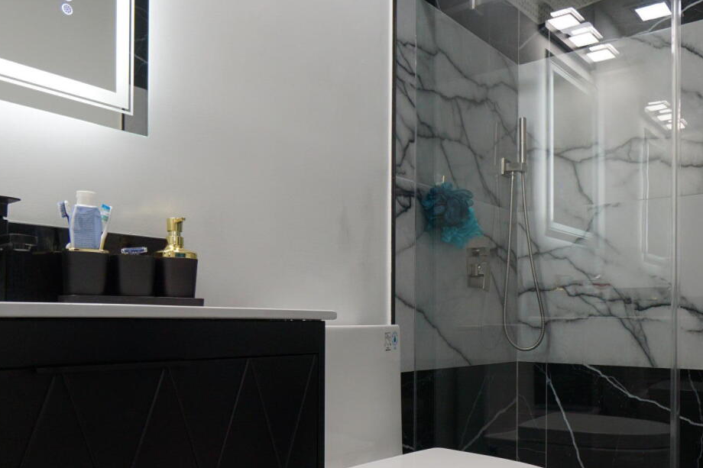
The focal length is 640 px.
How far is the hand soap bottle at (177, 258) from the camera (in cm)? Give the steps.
Opposite edges: (177, 217), (177, 300)
True size ≈ 16.0 cm
Apparent size = 300 - 217 = 83 px
Distance = focal length · true size / apparent size = 640 · 16.0 / 83 = 123.4 cm
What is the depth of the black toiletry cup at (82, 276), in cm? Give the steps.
Opposite edges: (85, 249), (85, 299)
True size ≈ 8.9 cm
Apparent size = 299 - 249 = 50 px
Distance = focal length · true size / apparent size = 640 · 8.9 / 50 = 113.9 cm
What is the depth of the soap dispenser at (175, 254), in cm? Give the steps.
Opposite edges: (177, 216), (176, 299)
True size ≈ 16.0 cm
Apparent size = √((177 - 176)² + (299 - 216)²) = 83 px
Distance = focal length · true size / apparent size = 640 · 16.0 / 83 = 123.4 cm
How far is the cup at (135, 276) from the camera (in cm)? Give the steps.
Opposite edges: (139, 248), (139, 298)
True size ≈ 9.2 cm
Apparent size = 298 - 248 = 50 px
Distance = focal length · true size / apparent size = 640 · 9.2 / 50 = 117.8 cm
